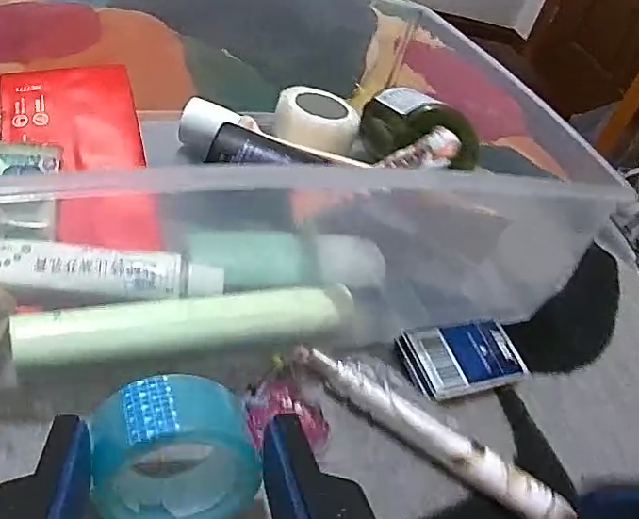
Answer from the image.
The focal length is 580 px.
### please estimate depth for the spot at pixel (339, 214)
Reply in plain English.
Roughly 13.9 centimetres from the viewpoint.

### Where in the image do you see the blue tape roll, and how far from the camera (in centimeters)?
(175, 465), 11.9 centimetres

### Depth estimate for the spot at pixel (483, 442), please. Reply in plain English.
18.4 centimetres or so.

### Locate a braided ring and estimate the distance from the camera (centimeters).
I can't see the braided ring here.

